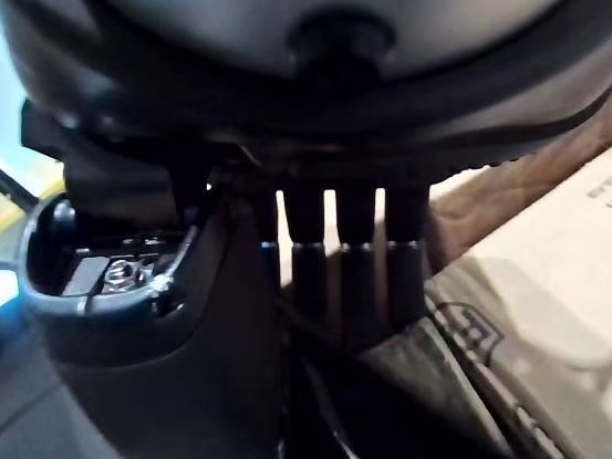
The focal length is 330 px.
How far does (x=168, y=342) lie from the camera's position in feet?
0.162

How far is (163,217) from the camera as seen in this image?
0.204 ft

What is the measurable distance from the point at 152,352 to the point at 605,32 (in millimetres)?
82

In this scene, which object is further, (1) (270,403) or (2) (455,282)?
(2) (455,282)

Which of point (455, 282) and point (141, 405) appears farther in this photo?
point (455, 282)

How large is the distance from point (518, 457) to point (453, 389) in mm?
20

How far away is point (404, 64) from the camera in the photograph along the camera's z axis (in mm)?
50

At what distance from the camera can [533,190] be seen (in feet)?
0.462

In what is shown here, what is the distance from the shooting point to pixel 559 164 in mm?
141

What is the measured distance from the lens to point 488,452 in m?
0.077

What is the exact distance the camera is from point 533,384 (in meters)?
0.091

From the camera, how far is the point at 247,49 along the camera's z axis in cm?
4.9

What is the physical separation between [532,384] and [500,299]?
0.092ft

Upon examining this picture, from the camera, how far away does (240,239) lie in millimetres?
72

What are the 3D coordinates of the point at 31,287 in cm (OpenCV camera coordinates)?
(-4.0, 0.8, 4.8)

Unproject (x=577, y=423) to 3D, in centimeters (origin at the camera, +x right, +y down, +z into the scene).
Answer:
(7.0, 5.0, 8.3)

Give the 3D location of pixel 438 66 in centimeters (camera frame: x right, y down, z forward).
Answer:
(2.0, -2.4, 5.1)

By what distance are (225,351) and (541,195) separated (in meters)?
0.144

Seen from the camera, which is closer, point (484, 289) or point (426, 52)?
point (426, 52)

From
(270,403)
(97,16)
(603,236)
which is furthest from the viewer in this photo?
(603,236)

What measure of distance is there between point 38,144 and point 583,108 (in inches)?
4.13

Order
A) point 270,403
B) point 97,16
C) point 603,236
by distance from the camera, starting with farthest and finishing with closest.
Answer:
point 603,236, point 270,403, point 97,16
